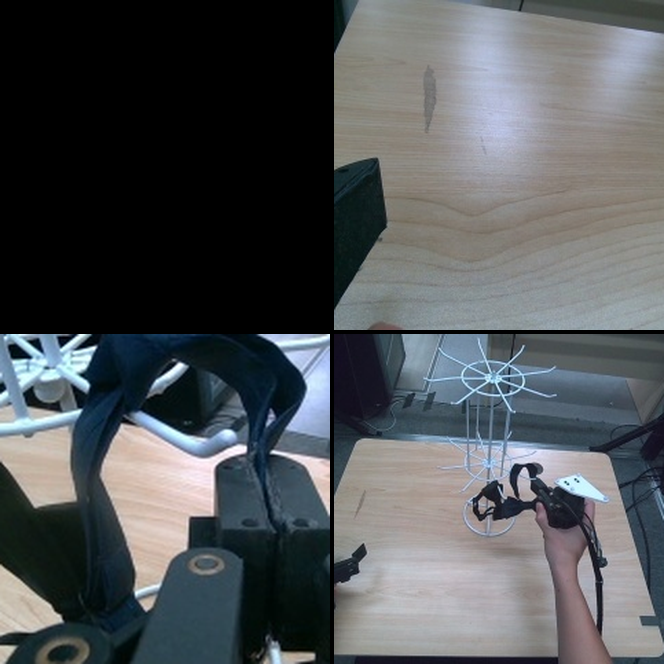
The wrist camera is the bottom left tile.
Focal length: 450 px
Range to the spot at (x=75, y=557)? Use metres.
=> 0.138 metres
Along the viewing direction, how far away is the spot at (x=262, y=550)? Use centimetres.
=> 8.1 centimetres
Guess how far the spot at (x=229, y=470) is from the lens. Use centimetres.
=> 10.7 centimetres
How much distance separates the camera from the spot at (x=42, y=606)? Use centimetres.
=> 34.6 centimetres
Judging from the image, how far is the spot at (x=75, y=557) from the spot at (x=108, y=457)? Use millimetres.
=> 359 millimetres
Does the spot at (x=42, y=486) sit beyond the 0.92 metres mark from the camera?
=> no
